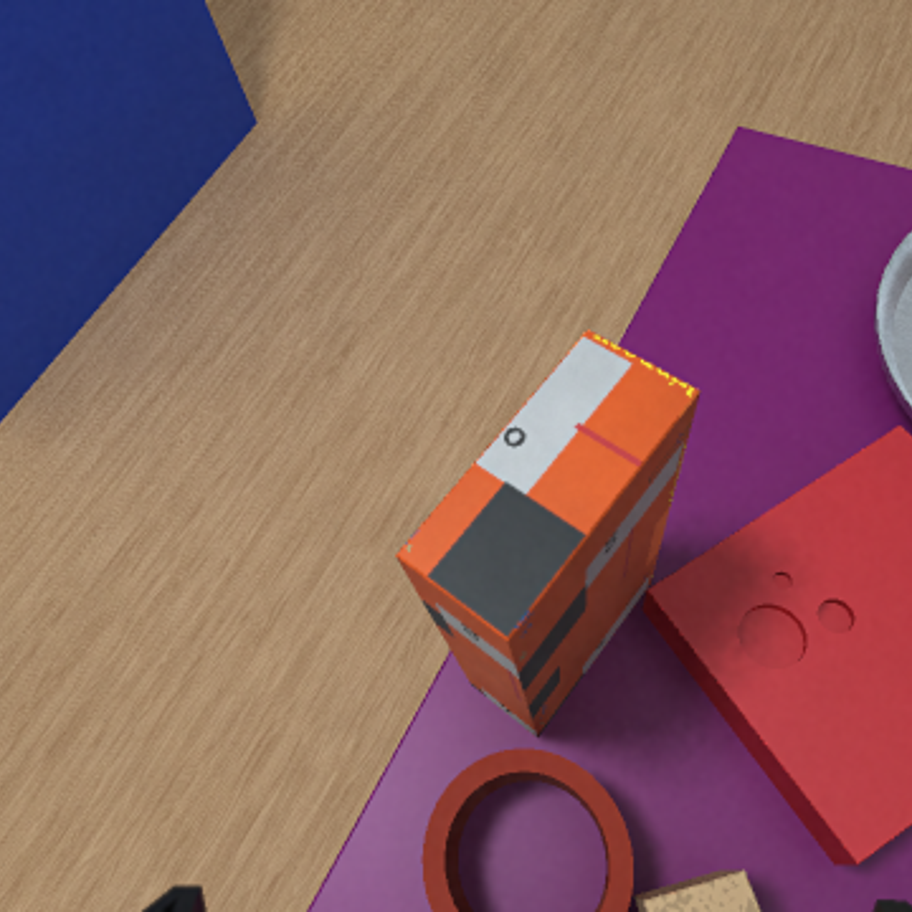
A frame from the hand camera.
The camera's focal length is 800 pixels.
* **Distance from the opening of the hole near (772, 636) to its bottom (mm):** 7 mm
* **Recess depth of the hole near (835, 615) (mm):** 6 mm
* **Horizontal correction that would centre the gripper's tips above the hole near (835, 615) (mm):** 188 mm
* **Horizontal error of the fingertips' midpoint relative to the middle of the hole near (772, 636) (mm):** 158 mm
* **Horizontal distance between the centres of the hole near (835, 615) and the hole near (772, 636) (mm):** 34 mm
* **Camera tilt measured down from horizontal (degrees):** 62 degrees
